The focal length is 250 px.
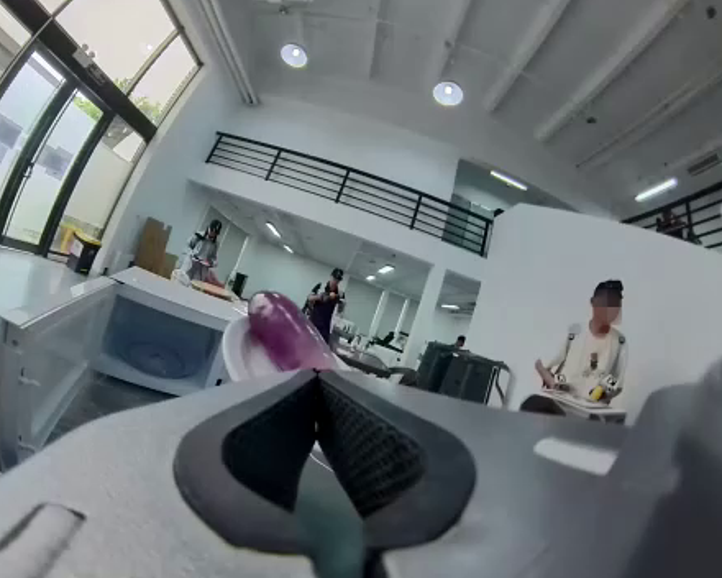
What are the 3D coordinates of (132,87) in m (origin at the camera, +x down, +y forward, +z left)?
(-2.846, 1.915, 3.232)

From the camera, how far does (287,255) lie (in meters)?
5.532

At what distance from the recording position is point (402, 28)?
2.766 meters

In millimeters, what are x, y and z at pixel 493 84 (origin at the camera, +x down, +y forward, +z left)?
(-3554, 3428, -2565)

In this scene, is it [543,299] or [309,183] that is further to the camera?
[309,183]

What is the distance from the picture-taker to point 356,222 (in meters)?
4.168

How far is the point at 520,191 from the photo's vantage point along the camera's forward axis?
480.3cm

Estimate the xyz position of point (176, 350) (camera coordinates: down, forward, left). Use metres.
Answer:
(0.210, 0.640, 0.559)

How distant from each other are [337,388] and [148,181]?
4649 millimetres

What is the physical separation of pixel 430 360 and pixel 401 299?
7.162 feet

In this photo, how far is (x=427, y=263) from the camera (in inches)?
169.55

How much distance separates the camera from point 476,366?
2.808 meters

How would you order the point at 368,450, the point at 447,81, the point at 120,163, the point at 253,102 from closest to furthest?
the point at 368,450 < the point at 120,163 < the point at 447,81 < the point at 253,102

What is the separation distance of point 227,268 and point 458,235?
5034mm

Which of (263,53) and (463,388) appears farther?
(263,53)

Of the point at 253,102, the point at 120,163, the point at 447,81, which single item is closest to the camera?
the point at 120,163

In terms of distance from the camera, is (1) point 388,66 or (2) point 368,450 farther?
(1) point 388,66

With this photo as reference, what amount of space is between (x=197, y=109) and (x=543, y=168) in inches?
275.48

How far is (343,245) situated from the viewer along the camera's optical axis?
4735 mm

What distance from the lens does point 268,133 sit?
403.2 cm

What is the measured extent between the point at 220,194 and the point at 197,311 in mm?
4773

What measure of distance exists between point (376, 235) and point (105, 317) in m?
4.031

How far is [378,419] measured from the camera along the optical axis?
0.256 ft
